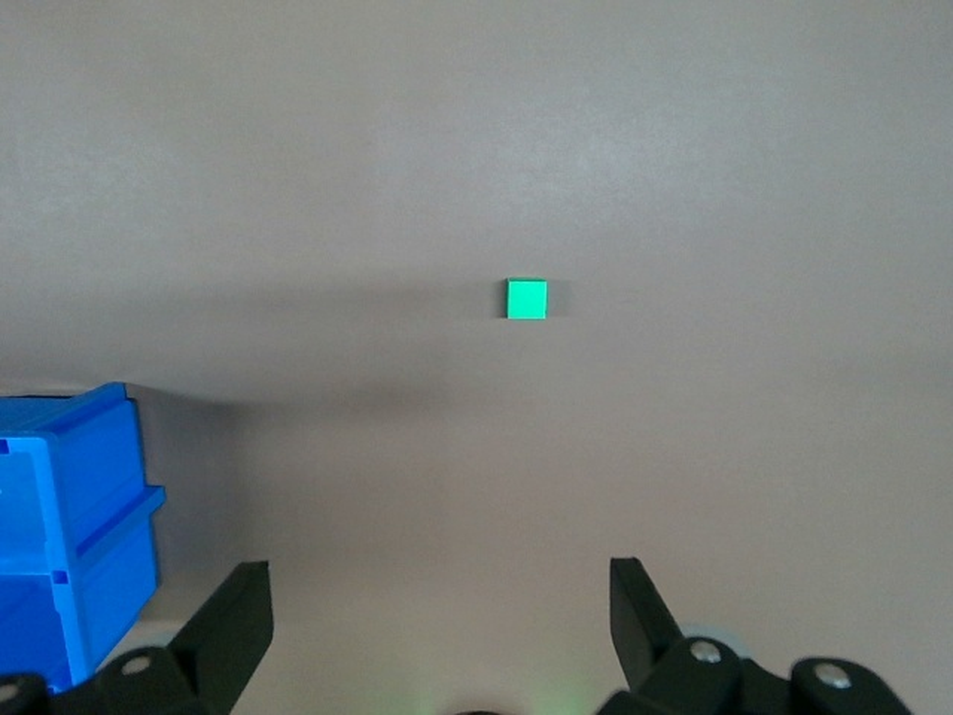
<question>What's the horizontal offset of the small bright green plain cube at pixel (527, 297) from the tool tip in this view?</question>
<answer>right 5.8cm</answer>
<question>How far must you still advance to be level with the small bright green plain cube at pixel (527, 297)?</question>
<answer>about 37.9cm</answer>
